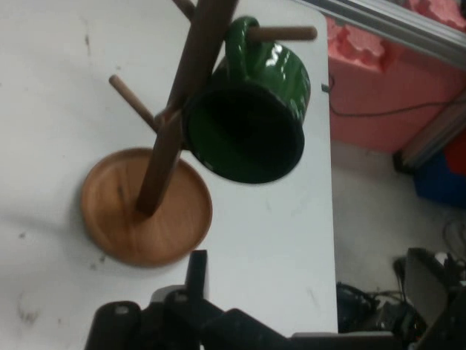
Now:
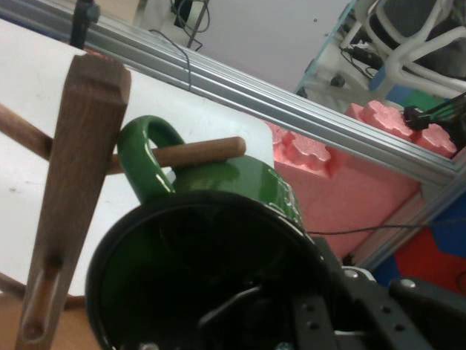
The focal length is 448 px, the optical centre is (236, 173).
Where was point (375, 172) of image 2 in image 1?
[428, 65]
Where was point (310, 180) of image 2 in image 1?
[363, 75]
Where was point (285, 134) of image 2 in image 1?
[340, 30]
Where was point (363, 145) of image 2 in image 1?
[417, 37]
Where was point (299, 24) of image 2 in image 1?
out of view
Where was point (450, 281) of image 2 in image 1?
out of view
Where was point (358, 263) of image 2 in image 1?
[407, 158]
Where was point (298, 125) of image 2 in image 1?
[353, 18]
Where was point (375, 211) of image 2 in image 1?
[427, 106]
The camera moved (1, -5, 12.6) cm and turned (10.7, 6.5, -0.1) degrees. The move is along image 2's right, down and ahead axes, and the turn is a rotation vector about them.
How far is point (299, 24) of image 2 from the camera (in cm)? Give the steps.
In image 1: out of view, so can't triangulate
Depth: about 106.5 cm
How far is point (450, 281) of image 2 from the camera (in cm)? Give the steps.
In image 1: out of view, so can't triangulate
Depth: about 133.7 cm
